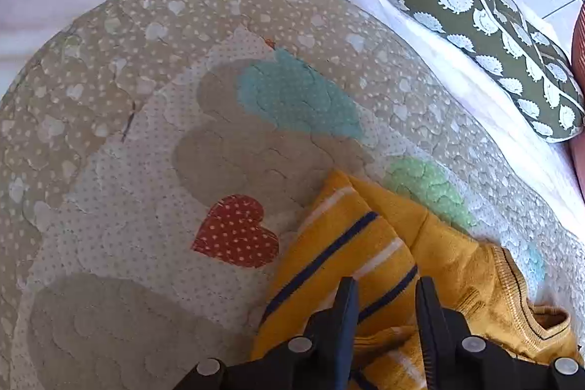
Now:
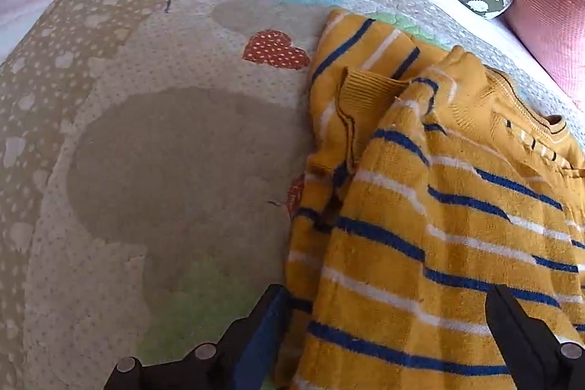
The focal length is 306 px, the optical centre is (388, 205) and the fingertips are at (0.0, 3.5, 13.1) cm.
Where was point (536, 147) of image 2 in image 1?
[517, 355]
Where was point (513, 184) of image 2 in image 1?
out of view
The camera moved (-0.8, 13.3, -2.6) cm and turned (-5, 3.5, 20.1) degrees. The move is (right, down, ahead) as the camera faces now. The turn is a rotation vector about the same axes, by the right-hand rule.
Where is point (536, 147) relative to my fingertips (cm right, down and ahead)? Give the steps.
Match in image 1: (517, 355)
Lens distortion: too large to triangulate
Estimated depth ≈ 26.5 cm
Right of the camera ≈ 14.2 cm
Down from the camera ≈ -5.5 cm
From the fingertips = (right, down, depth) - fingertips = (14.2, -5.5, 26.5) - (0.0, 3.5, 13.1) = (14.2, -9.0, 13.4) cm
Between the fingers? no
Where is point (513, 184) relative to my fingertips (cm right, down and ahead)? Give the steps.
Match in image 1: out of view, so can't triangulate
Estimated depth ≈ 18.7 cm
Right of the camera ≈ 8.1 cm
Down from the camera ≈ -1.3 cm
From the fingertips = (right, down, depth) - fingertips = (8.1, -1.3, 18.7) - (0.0, 3.5, 13.1) = (8.1, -4.8, 5.6) cm
Between the fingers? no
